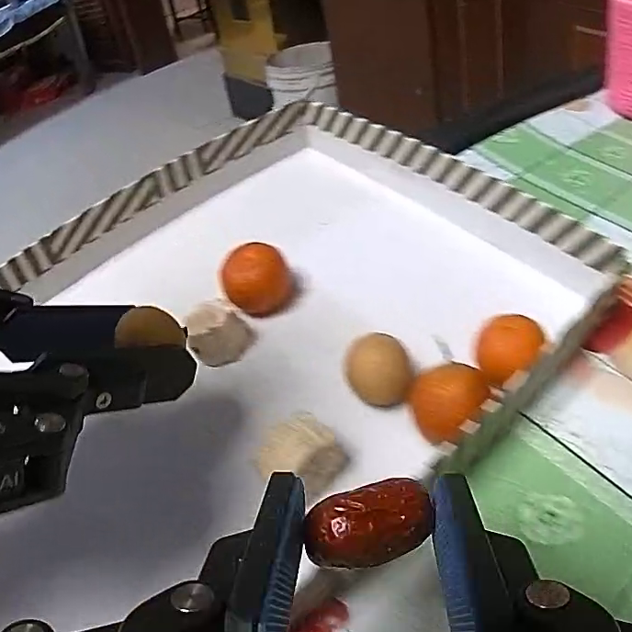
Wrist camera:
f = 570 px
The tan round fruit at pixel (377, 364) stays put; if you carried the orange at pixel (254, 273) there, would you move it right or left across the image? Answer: Right
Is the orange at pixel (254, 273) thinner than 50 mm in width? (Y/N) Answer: Y
